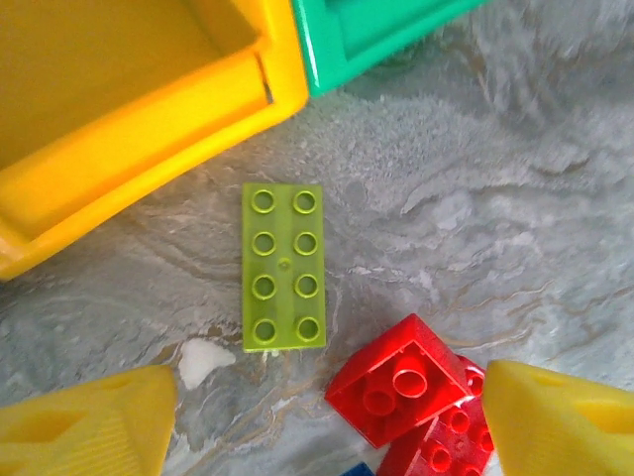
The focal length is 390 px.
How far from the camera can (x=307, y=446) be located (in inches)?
6.35

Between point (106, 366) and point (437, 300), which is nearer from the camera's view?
point (106, 366)

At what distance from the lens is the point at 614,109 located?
224 millimetres

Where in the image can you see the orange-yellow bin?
(149, 129)

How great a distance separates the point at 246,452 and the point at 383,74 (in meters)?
0.182

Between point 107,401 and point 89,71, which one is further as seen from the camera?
point 89,71

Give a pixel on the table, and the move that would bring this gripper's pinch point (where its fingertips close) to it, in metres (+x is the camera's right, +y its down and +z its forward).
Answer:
(475, 198), offset (0.076, -0.055, 0.102)

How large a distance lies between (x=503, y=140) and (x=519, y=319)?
93 mm

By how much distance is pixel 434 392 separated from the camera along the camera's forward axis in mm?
151

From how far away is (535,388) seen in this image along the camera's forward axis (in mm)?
73

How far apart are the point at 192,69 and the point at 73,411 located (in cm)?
14.1

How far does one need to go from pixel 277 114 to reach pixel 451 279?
0.363 ft

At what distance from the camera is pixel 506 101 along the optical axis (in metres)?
0.207

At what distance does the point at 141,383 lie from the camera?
0.079 meters

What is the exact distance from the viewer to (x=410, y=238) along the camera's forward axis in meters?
0.184

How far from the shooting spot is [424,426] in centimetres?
15.7

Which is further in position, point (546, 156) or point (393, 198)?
point (546, 156)

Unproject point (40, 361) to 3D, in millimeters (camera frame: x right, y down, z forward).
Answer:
(-105, 46, 143)

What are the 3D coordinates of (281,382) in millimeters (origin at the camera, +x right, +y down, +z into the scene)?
(-17, 60, 162)
